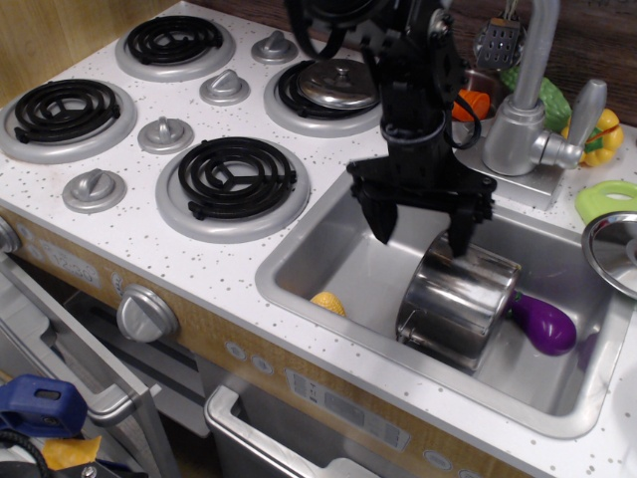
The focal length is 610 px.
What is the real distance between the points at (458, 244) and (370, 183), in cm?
7.5
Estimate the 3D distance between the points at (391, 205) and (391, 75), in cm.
12.5
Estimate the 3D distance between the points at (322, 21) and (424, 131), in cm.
12.2
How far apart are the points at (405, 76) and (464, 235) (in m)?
0.122
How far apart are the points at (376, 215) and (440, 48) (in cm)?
14.7
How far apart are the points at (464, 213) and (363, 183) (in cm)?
7.5
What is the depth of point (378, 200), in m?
0.426
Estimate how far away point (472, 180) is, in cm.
39.5
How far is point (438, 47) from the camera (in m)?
0.315
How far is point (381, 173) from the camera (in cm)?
41.6
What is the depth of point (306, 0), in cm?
26.3
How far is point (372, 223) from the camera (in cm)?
44.7
